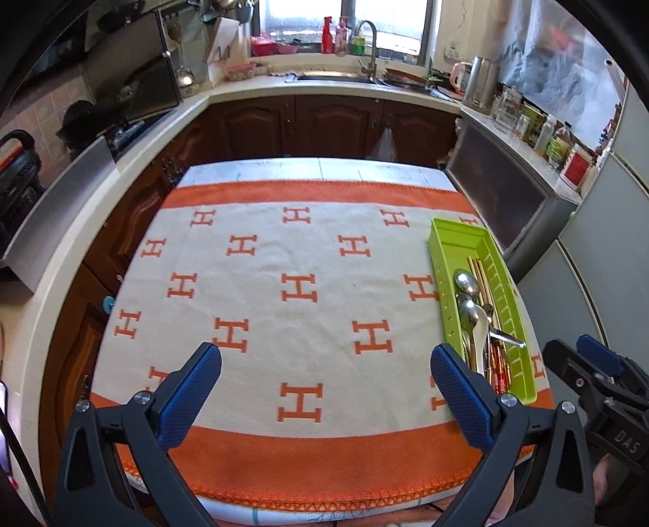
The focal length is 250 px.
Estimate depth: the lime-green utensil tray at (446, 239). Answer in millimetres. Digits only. 392
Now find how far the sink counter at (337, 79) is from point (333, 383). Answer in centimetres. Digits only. 120.1
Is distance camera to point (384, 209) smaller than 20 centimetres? No
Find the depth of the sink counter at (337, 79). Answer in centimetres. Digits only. 88.9
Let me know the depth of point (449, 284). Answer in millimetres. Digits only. 295
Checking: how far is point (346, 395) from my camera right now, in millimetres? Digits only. 251
